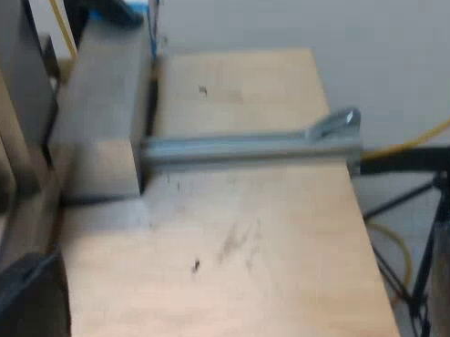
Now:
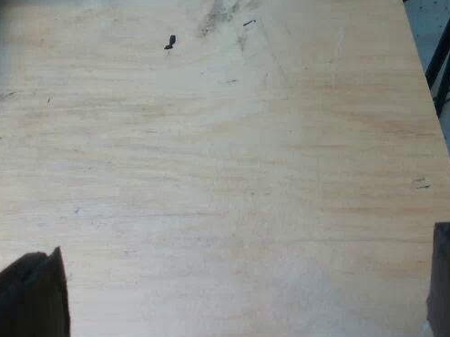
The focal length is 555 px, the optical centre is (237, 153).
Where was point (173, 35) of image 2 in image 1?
[197, 260]
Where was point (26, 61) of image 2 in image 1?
[90, 281]
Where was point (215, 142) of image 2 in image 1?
out of view
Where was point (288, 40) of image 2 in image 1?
[282, 264]
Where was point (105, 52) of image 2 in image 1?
[147, 273]
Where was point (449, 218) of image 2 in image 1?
out of view
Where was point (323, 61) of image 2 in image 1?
[309, 281]
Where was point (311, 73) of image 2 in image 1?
[300, 290]
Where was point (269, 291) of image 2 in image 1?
out of view
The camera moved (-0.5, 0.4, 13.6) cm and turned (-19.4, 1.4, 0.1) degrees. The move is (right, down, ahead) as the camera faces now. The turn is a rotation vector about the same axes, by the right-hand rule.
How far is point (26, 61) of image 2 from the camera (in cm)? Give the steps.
Same point in image 1: (90, 281)
Lens distortion: small
Corrected for the turn = (90, 281) rotated by (19.4, -1.4, -0.1) degrees = (78, 91)
Disparity in x = 78 − 26 = 52 px
Pixels from centre = 78 − 237 = -159 px
Depth = (focal length × move right − pixels from centre × move ahead) ÷ disparity = (555 × (-0.5) − (-159) × 13.6) ÷ 52 = (-277.5 − (-2162.4)) ÷ 52 = 1884.9 ÷ 52 = 36.2 cm
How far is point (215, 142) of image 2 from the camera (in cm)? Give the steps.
Same point in image 1: out of view, so can't triangulate
Depth by eye ≈ 33.1 cm
